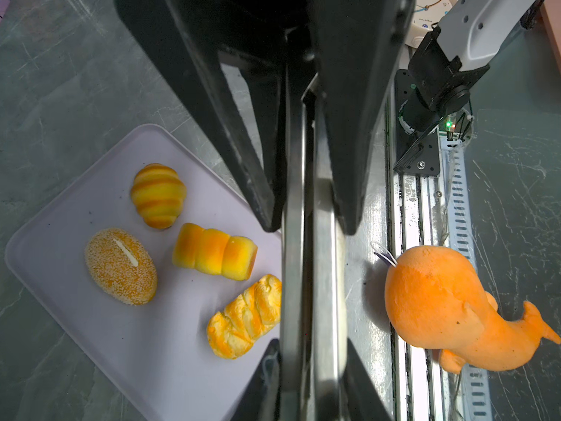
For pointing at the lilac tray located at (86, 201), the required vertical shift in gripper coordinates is down.
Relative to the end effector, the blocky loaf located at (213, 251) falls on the left.
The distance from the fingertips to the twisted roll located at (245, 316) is 23.7 centimeters.
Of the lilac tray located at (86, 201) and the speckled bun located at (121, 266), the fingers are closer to the speckled bun.
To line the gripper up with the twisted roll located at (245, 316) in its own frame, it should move 7.9 centimeters to the left and 15.8 centimeters down.
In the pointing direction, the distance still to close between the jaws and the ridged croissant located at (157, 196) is 25.1 centimeters.
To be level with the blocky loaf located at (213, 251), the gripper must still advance 18.5 centimeters.
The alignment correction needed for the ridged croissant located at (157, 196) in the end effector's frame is 20.5 centimeters to the left and 4.6 centimeters down.
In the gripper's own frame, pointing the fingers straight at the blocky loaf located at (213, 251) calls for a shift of 11.4 centimeters to the left and 8.6 centimeters down.
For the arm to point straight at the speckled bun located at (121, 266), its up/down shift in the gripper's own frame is 10.7 centimeters down.
